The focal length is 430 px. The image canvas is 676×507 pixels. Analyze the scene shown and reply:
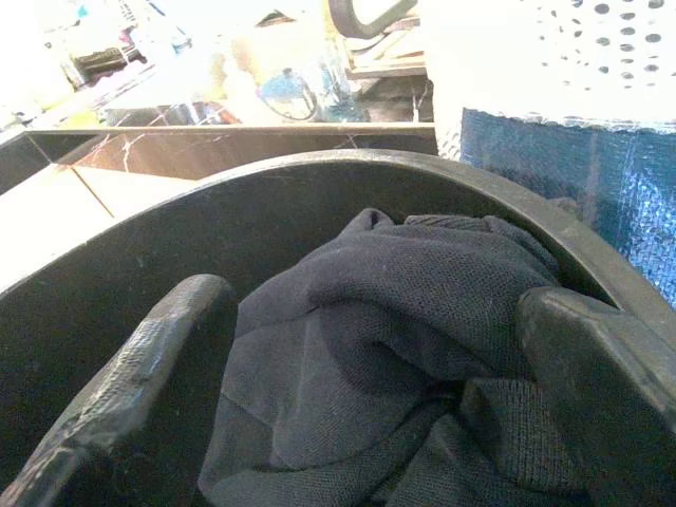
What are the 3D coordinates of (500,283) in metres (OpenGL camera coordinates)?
(0.039, -0.007, -0.103)

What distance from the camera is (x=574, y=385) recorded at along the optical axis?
0.079 m

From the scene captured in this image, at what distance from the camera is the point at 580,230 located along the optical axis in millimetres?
126

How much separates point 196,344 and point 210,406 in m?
0.014

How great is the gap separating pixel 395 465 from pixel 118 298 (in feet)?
0.682

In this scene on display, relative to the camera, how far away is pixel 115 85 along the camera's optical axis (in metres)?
1.241

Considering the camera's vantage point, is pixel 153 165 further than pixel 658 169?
Yes

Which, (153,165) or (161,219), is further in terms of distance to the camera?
(153,165)

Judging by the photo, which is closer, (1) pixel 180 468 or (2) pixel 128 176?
(1) pixel 180 468

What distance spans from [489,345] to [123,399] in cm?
7.9

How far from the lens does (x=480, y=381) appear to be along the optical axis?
4.18 inches

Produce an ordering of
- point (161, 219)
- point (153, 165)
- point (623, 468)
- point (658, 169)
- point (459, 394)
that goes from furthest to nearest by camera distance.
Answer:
point (153, 165) → point (161, 219) → point (658, 169) → point (459, 394) → point (623, 468)

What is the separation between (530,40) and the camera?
17.7cm

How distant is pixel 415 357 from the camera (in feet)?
0.398

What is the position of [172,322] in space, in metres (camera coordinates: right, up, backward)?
(-0.029, -0.012, -0.075)

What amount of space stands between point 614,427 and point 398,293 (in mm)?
58

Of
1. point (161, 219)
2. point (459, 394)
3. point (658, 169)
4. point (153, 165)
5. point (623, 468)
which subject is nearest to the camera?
point (623, 468)

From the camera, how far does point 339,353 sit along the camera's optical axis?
129 millimetres

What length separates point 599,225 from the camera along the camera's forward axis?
230 millimetres

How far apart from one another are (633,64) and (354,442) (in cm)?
16.7

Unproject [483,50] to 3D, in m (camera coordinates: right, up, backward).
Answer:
(0.066, 0.093, -0.195)

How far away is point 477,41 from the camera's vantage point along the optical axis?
194 millimetres

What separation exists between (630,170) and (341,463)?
0.181 metres
